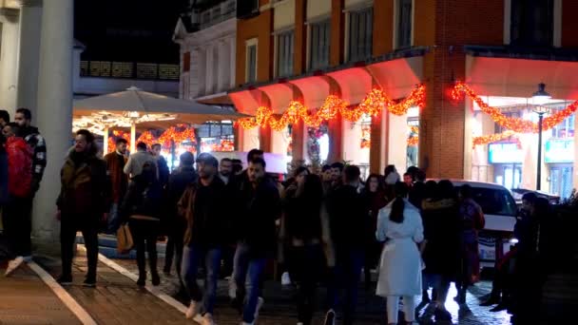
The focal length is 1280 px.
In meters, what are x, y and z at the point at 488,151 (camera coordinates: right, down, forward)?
(6.03, -0.33, 38.78)

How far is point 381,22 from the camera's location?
35.3 m

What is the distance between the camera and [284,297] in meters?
17.5

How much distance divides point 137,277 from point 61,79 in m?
3.48

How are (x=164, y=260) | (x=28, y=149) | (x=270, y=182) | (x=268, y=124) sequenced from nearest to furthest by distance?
(x=270, y=182)
(x=28, y=149)
(x=164, y=260)
(x=268, y=124)

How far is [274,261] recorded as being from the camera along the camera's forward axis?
1950cm

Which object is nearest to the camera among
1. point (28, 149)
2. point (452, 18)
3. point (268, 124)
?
point (28, 149)

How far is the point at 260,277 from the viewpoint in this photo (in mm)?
13352

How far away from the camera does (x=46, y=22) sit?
19875 mm

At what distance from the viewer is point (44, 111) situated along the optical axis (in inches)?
780

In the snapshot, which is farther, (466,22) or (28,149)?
(466,22)

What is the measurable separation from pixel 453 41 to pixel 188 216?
19141mm

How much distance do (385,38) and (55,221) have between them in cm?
1684

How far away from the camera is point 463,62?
104 ft

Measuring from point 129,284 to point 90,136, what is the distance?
88.6 inches

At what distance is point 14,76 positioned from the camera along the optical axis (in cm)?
3142

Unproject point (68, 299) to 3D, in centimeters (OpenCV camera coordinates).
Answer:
(-249, 156, 1452)

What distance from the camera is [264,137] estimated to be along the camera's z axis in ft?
154

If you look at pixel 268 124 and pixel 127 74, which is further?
pixel 127 74

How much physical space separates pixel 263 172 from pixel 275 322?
1953 mm

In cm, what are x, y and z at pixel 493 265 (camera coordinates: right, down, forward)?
(355, 178, 2217)

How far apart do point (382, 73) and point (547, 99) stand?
18.1 ft

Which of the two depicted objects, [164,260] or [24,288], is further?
[164,260]
